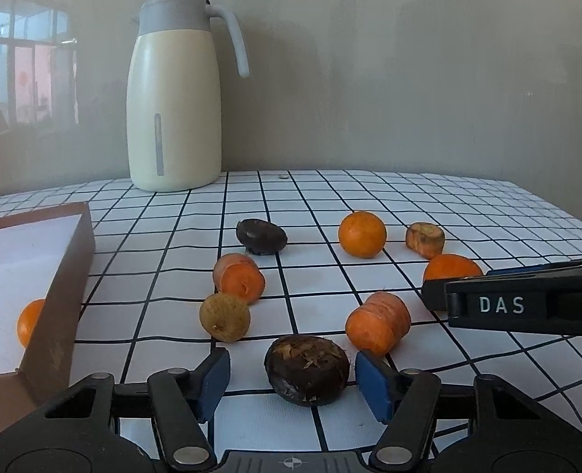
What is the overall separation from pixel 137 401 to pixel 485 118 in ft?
2.320

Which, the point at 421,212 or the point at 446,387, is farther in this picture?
the point at 421,212

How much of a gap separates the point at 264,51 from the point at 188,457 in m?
0.547

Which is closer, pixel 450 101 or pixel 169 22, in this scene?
pixel 169 22

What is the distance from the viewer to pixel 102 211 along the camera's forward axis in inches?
14.68

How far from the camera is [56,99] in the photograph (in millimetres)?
453

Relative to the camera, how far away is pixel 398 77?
0.530 metres

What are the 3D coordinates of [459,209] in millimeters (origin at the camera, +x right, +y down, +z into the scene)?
(222, -40, 421)

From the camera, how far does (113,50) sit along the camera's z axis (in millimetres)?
444

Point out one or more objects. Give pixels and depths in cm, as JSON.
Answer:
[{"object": "dark fruit", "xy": [307, 369], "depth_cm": 13.6}, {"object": "box", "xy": [61, 295], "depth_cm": 16.1}, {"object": "table", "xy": [500, 211], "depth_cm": 43.1}]

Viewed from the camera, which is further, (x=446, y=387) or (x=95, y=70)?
(x=95, y=70)

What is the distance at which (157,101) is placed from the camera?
0.383 metres

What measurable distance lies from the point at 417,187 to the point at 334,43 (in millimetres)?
268

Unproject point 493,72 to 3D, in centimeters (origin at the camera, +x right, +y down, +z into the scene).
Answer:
(39.2, -33.3, 53.9)

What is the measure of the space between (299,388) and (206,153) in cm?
37.0

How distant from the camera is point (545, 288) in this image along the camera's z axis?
3.62 inches

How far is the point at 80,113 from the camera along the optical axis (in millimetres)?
472

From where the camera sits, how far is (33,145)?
0.472 m
